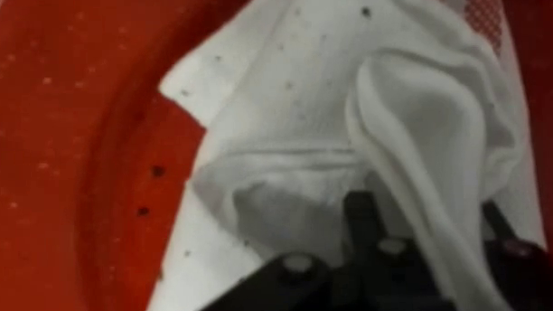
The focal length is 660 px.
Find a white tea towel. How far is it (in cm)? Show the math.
Location: (351, 83)
Edges: (164, 94), (526, 111)
Size in the image = √((526 - 164)² + (111 - 94)²) = 362 px
Physical size ≈ 9.1 cm
Depth = focal length · physical size / size in the image = 660 · 9.1 / 362 = 16.6 cm
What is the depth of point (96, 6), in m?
0.161
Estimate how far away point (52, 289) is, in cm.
19.7
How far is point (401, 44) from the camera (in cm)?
14.9
